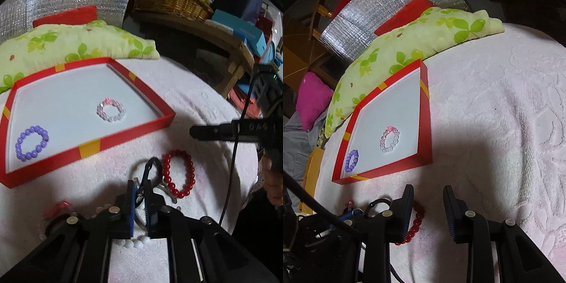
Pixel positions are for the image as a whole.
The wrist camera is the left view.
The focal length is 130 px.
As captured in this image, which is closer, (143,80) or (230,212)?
(230,212)

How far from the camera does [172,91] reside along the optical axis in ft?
1.06

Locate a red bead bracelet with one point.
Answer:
[179,173]

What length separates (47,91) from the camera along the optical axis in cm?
21.2

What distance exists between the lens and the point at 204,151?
0.21m

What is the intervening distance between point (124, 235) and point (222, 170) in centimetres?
20.2

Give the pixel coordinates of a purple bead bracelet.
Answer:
(32,143)

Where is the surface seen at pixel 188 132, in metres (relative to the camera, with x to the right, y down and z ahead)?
(0.086, -0.016, 0.230)

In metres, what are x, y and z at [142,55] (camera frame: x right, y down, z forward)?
(0.005, -0.325, 0.427)

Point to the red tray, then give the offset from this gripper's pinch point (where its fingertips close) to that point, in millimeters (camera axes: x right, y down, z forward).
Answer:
(126, 135), offset (-14, -50, 40)

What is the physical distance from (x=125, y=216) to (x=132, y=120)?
0.511 feet

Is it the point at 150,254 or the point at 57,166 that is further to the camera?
the point at 57,166

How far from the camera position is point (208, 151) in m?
0.21

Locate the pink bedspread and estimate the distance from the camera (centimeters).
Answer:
[191, 98], 32.8 centimeters

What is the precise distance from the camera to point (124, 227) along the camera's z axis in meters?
0.07

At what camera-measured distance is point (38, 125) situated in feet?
0.52

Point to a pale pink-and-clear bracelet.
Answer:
(111,110)

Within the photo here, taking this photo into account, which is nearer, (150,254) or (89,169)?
(150,254)

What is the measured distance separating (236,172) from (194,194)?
128 mm

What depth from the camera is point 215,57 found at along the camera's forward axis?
613mm

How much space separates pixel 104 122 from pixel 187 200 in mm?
159

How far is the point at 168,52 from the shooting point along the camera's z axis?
2.880ft
